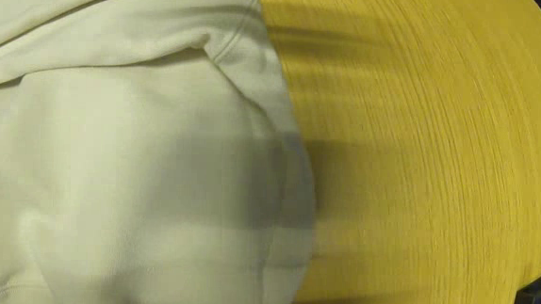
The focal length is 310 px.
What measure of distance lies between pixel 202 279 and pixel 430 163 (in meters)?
0.144

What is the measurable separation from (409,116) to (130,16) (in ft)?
0.565

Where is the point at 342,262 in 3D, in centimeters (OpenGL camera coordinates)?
(3.9, -6.3, -14.4)

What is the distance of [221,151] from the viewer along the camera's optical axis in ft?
0.441

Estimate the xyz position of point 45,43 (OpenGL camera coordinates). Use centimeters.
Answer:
(-12.7, 7.9, -13.1)

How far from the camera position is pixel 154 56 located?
135 millimetres

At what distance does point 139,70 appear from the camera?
0.444 ft

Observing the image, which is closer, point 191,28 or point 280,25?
point 191,28

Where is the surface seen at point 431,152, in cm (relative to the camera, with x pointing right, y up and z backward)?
(9.7, 0.2, -16.4)

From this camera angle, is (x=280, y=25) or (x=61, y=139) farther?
(x=280, y=25)

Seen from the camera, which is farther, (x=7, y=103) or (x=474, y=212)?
(x=474, y=212)

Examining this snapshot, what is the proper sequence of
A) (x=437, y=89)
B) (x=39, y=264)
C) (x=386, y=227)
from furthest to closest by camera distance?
1. (x=437, y=89)
2. (x=386, y=227)
3. (x=39, y=264)

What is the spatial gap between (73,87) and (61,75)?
0.040 ft

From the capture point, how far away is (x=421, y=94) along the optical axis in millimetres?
172

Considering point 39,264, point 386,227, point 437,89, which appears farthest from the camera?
point 437,89

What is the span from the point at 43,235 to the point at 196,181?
83 mm

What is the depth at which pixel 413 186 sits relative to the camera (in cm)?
15.8

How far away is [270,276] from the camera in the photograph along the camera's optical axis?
0.429 ft

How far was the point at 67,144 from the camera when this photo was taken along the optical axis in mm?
122

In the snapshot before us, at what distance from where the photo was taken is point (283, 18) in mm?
170

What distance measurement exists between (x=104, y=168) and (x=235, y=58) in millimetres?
84

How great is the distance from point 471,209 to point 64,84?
25.1 centimetres

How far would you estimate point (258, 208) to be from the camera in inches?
5.30
